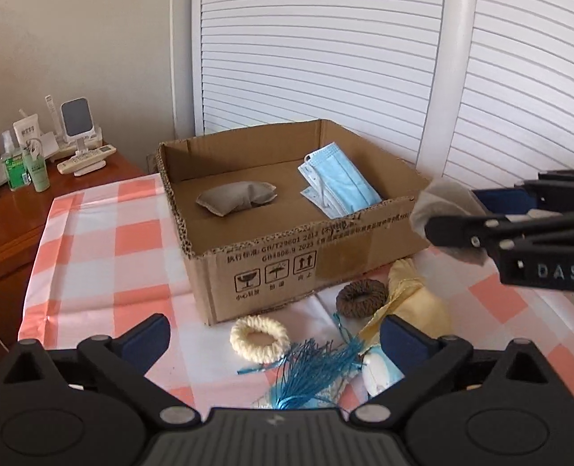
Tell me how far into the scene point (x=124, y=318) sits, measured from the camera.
I'd estimate 25.9 cm.
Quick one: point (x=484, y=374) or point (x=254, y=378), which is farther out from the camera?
Point (x=254, y=378) is the more distant one.
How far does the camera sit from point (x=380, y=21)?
About 49.5 cm from the camera.
